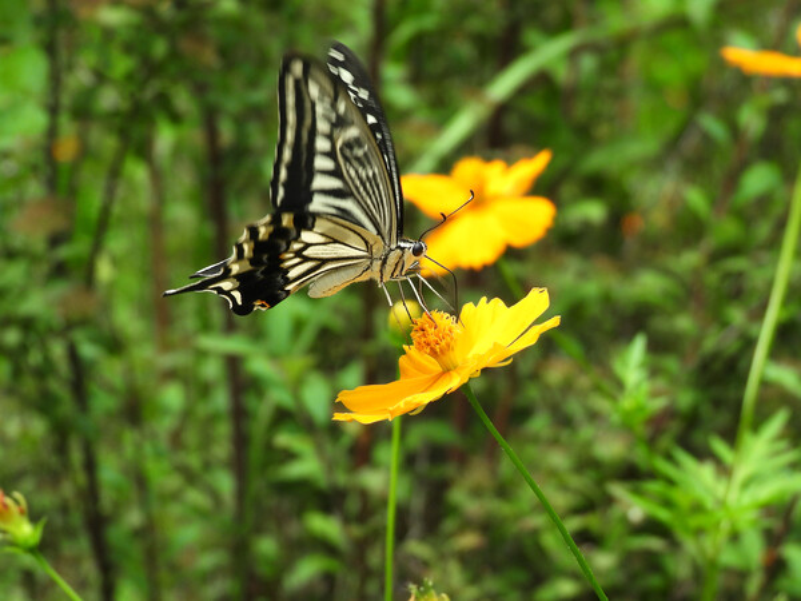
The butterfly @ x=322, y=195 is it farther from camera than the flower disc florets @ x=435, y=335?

yep

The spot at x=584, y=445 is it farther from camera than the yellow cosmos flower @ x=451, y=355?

yep

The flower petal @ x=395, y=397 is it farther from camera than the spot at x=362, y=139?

nope

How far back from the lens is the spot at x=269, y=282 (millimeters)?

roughly 280 mm

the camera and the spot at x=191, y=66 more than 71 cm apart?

nope

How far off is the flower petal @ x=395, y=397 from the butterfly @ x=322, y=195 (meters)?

roughly 0.07 m

